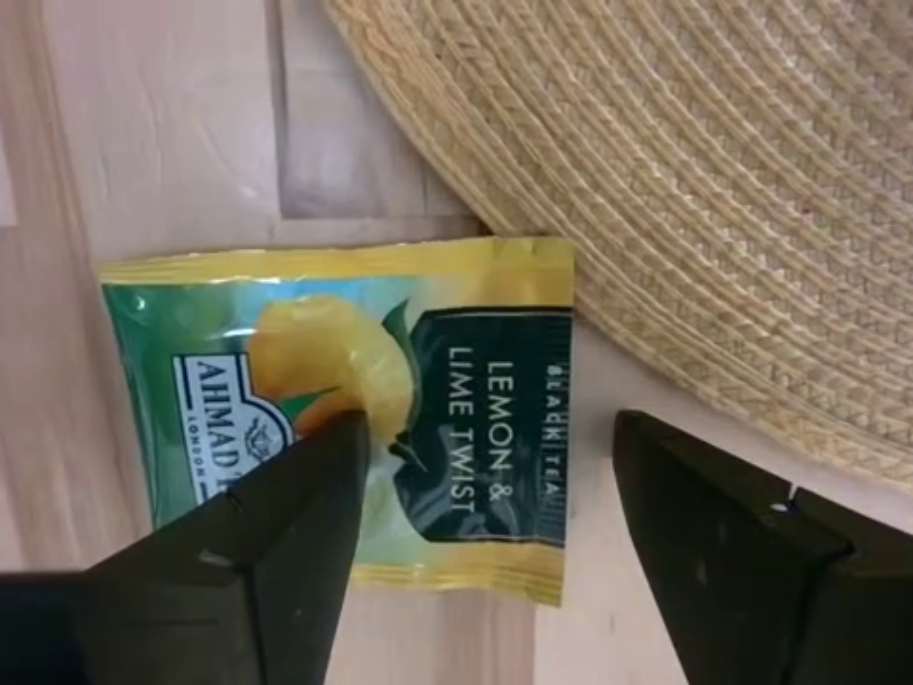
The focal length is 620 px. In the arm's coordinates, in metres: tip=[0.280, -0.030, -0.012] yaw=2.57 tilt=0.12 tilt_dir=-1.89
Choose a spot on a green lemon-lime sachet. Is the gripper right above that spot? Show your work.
Green lemon-lime sachet: pixel (390, 429)
Going straight down, the gripper lands at: (502, 444)
Gap right in the image ~ -0.019 m
Gap up in the image ~ 0.005 m
Image right, in the arm's axes = (cos(yaw), sin(yaw)) = (cos(2.57), sin(2.57)) = (-0.841, 0.541)
Image up, in the arm's axes = (-sin(yaw), cos(yaw)) = (-0.541, -0.841)
Move = gap right * image right + gap up * image up = -0.019 * (-0.841, 0.541) + 0.005 * (-0.541, -0.841) = (0.013, -0.014) m
New position = tip + move = (0.280, -0.030) + (0.013, -0.014) = (0.293, -0.044) m
Distance to move = sqrt(0.013**2 + (-0.014)**2) = 0.019 m
Lined up (within 0.02 m)? 0.019 < 0.02, so yes
